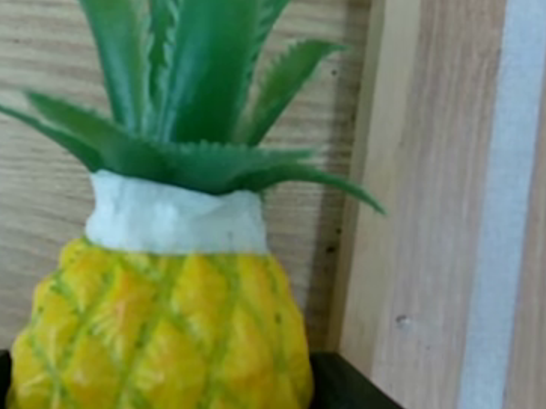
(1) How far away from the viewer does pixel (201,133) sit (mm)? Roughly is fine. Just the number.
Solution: 90
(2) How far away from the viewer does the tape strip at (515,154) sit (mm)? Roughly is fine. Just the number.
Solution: 156
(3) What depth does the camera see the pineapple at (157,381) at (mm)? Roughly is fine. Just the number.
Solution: 83
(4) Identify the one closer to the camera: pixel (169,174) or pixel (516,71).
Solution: pixel (169,174)
